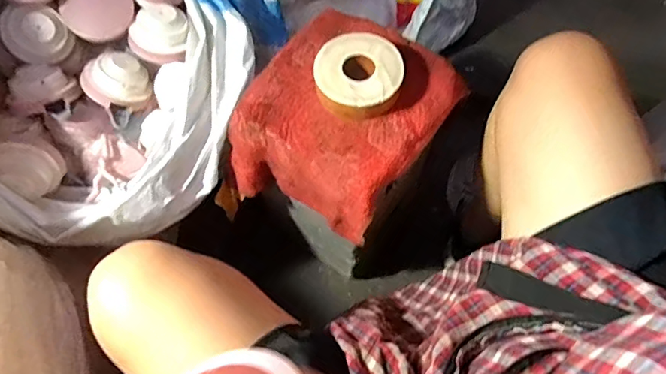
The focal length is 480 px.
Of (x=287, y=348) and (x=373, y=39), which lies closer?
(x=287, y=348)

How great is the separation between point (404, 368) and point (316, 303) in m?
0.480

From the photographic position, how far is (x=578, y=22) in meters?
1.221

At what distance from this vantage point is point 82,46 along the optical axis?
0.654 m

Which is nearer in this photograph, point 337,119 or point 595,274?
point 595,274

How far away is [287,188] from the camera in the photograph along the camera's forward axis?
609mm

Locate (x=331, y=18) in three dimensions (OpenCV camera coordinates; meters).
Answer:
(-0.001, -0.214, 0.606)

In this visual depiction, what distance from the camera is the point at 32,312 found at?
1.545 ft

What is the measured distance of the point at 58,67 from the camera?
2.070 ft

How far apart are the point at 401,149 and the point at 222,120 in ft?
0.747

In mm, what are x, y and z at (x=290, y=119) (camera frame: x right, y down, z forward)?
(-48, -76, 543)

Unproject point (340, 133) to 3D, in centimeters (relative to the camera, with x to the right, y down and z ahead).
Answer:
(0.9, -6.0, 53.6)

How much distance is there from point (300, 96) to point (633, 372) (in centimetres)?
43.0

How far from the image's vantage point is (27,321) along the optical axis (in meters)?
0.455

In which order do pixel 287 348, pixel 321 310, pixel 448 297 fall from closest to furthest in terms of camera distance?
pixel 287 348
pixel 448 297
pixel 321 310

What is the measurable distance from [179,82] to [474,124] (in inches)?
21.86

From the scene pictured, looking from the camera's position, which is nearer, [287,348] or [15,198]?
[287,348]

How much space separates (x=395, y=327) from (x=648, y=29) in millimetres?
1061

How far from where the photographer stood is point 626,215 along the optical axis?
0.428 metres

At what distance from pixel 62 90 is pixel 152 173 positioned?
18.0 centimetres

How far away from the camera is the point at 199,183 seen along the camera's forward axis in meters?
0.594

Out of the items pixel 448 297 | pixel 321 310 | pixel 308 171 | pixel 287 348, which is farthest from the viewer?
pixel 321 310

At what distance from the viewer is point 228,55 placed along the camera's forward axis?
2.005ft
